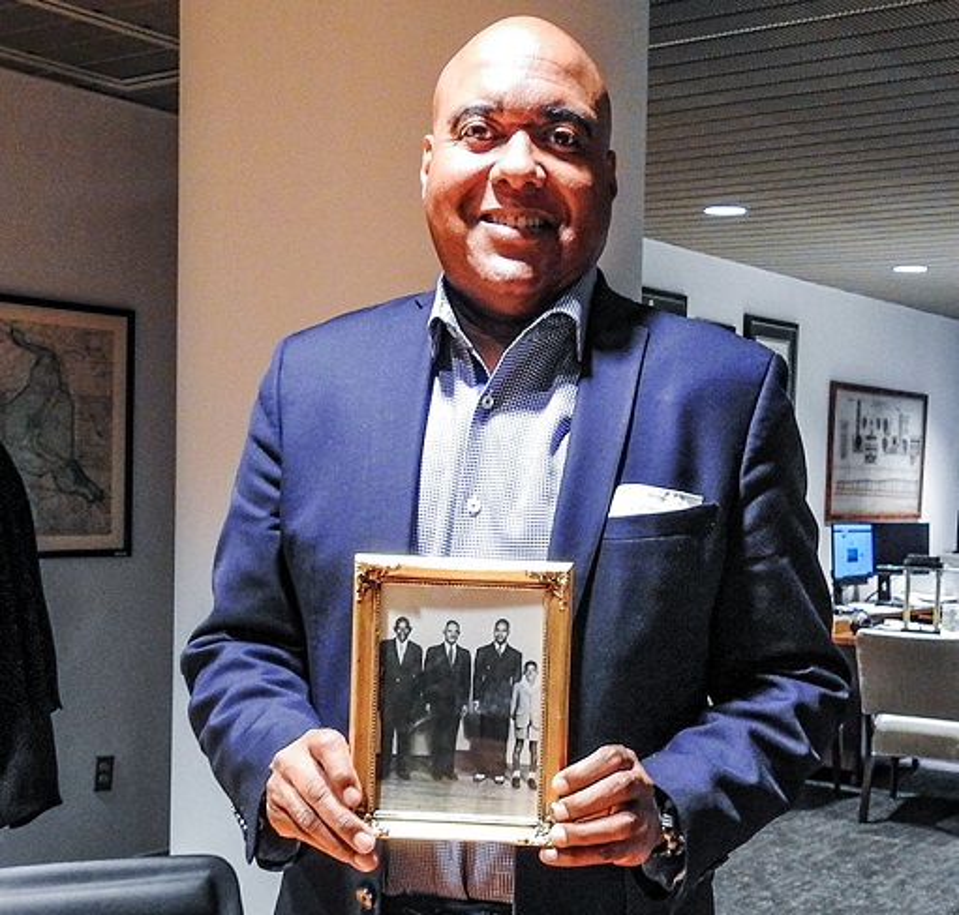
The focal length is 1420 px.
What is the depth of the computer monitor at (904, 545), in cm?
899.2
